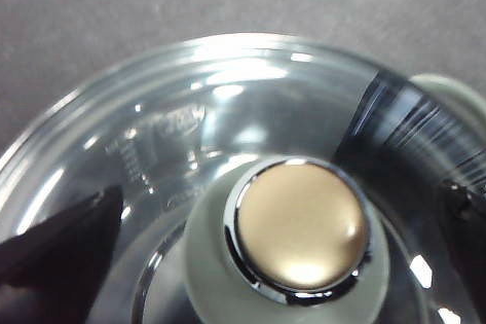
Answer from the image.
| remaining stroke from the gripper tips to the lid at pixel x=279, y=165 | 2.5 cm |
